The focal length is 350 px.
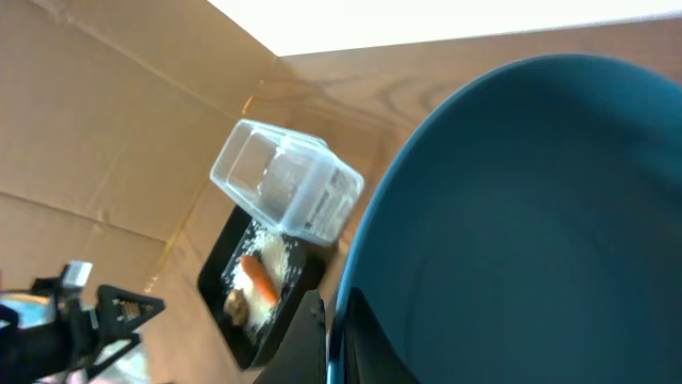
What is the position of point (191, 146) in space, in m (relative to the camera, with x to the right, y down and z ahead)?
(-0.390, -0.117, 0.916)

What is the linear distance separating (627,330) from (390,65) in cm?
51.1

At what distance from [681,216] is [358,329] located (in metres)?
0.14

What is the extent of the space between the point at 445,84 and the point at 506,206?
0.37 m

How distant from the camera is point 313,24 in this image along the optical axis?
674 mm

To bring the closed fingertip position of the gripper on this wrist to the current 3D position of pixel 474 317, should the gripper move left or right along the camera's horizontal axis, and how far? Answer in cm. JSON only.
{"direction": "right", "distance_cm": 4.9}

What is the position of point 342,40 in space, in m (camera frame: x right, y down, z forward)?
(0.009, -0.293, 0.672)

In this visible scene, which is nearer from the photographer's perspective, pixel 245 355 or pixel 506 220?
pixel 506 220

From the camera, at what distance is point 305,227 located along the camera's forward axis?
0.45m

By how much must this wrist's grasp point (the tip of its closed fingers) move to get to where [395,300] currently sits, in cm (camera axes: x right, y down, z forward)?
(2.0, 0.2, 2.1)

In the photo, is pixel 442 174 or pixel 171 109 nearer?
pixel 442 174

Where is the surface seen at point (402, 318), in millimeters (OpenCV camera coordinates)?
(22, 43, 116)

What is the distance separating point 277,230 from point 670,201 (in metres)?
0.37

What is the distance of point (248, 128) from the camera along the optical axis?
665mm

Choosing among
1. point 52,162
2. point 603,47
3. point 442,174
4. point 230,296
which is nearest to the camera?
point 442,174

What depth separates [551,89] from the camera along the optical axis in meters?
0.12

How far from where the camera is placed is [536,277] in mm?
128

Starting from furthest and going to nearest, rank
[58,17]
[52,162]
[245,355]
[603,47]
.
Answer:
[52,162] > [58,17] > [245,355] > [603,47]

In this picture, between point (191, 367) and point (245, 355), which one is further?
point (191, 367)

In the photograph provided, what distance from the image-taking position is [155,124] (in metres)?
0.85

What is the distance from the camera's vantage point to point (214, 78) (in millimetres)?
897

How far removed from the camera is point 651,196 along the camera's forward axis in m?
0.13

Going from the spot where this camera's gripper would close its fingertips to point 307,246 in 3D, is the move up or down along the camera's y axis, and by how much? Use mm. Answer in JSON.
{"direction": "down", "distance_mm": 49}

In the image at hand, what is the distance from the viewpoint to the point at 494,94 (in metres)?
0.12

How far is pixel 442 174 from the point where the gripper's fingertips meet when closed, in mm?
63

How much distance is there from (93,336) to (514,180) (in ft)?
1.46

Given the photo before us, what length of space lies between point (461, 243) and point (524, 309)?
0.03 m
